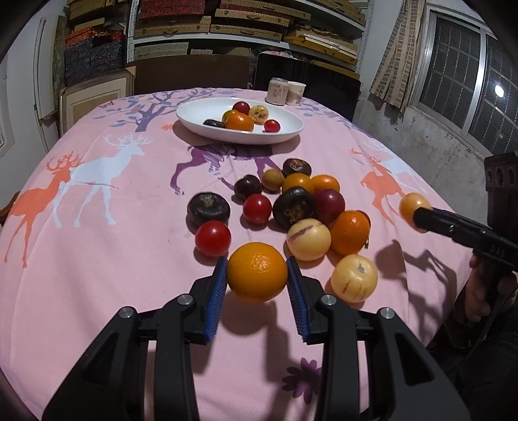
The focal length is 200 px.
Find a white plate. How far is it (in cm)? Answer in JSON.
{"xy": [191, 113], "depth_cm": 36.4}
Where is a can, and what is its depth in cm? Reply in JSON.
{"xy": [277, 86], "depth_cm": 53.7}
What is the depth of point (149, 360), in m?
0.09
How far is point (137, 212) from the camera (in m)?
0.18
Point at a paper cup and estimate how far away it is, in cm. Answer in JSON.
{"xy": [295, 89], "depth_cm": 56.7}
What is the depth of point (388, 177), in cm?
34.5
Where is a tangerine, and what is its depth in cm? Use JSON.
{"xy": [256, 268], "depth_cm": 10.1}
